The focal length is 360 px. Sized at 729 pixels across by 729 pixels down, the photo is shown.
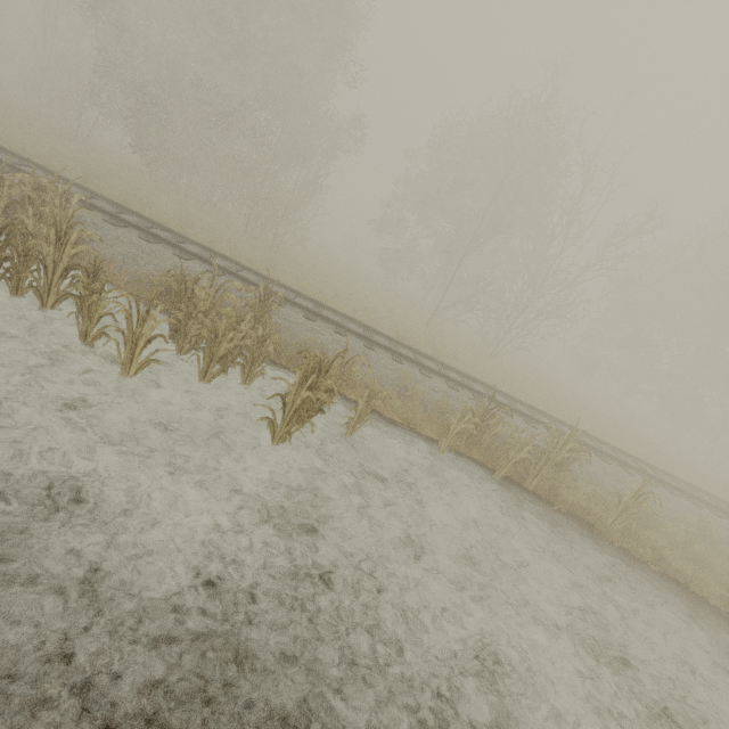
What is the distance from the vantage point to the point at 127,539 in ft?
12.3

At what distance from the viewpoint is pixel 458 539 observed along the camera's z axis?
6301 mm

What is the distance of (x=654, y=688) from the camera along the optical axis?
5348mm

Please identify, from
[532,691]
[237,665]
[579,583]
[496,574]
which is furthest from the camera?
[579,583]

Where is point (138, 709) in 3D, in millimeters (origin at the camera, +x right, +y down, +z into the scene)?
(-1665, 2537, 2684)

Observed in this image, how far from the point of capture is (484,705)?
3.94 m

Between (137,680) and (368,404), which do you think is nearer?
(137,680)

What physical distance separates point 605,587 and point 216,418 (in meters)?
7.97

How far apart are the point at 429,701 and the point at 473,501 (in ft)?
13.9

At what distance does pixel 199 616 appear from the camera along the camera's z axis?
3420mm

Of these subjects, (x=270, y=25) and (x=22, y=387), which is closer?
(x=22, y=387)

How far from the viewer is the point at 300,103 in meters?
20.2

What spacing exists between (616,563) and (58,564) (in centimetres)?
990

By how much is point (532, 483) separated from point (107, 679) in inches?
349

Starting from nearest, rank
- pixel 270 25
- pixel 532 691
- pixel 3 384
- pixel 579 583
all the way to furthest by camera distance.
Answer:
pixel 532 691
pixel 3 384
pixel 579 583
pixel 270 25

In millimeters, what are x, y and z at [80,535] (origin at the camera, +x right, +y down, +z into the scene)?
(-2778, 1675, 3562)

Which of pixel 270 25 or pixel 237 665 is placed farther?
pixel 270 25

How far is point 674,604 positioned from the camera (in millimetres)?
7594

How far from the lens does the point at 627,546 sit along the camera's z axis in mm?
8742

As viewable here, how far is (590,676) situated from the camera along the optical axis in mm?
5012

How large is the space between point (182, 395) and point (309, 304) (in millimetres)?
6799

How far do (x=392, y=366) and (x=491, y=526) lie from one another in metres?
5.11

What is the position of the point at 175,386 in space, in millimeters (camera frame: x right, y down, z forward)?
(-3348, 394, 6473)
